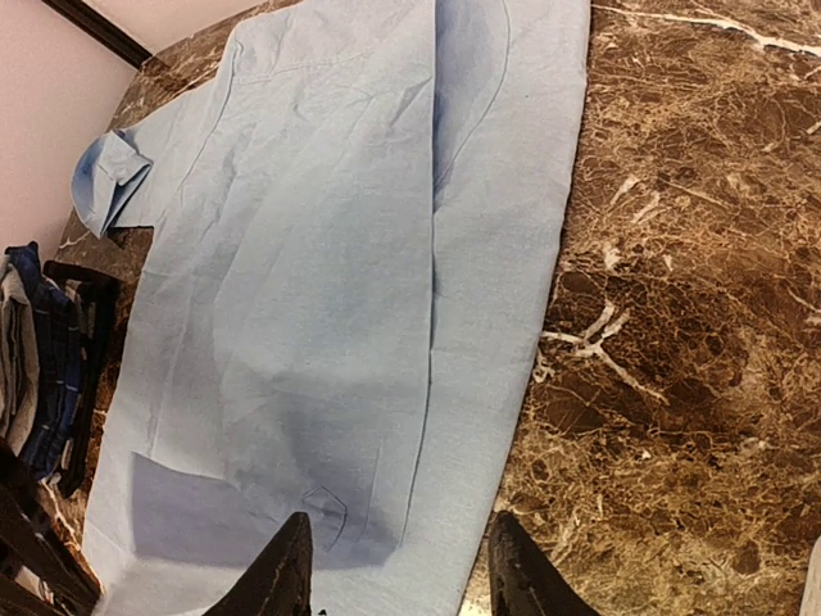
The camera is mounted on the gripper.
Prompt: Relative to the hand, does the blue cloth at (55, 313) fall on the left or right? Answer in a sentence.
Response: The blue cloth at (55, 313) lies to the gripper's left.

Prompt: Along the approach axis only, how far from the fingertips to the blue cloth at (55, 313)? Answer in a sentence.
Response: The blue cloth at (55, 313) lies ahead of the gripper tips, along the gripper axis, by 0.232m.

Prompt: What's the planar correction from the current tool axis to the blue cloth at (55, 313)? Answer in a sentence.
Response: The alignment correction needed for the blue cloth at (55, 313) in the tool frame is 0.327m left and 0.059m down.

